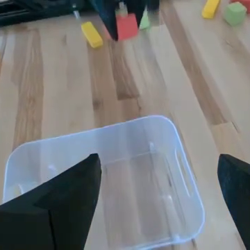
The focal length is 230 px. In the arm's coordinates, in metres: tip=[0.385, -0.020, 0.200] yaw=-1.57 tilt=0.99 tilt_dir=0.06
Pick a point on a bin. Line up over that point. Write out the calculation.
Bin: at (109, 173)
Spot straight below the gripper: (163, 239)
Offset right in the image ≈ -0.073 m
Offset up in the image ≈ 0.086 m
Image right, in the arm's axes = (cos(yaw), sin(yaw)) = (cos(-1.57), sin(-1.57)) = (0.001, -1.000)
Image up, in the arm's axes = (-sin(yaw), cos(yaw)) = (1.000, 0.001)
Move = offset right × image right + offset up × image up = -0.073 × (0.001, -1.000) + 0.086 × (1.000, 0.001) = (0.086, 0.073) m
New position = tip + move = (0.385, -0.020) + (0.086, 0.073) = (0.471, 0.053) m
Length of the move = √(0.086² + 0.073²) = 0.113 m
Lined up already (within 0.02 m)? 0.113 ≥ 0.02, so no
